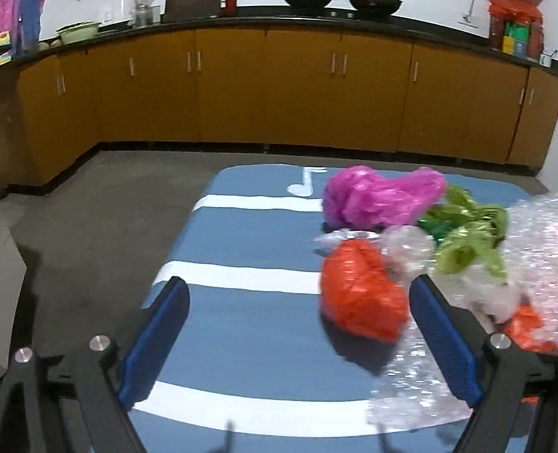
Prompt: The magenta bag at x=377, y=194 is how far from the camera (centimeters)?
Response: 27.3 cm

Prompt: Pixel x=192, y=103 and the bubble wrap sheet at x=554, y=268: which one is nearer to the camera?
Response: the bubble wrap sheet at x=554, y=268

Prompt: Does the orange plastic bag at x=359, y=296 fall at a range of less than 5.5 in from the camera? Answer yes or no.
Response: no

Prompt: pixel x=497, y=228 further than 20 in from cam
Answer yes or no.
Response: no

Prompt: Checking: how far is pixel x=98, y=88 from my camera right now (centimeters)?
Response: 149.9 cm

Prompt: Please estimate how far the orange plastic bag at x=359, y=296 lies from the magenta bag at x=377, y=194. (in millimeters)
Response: 116 mm

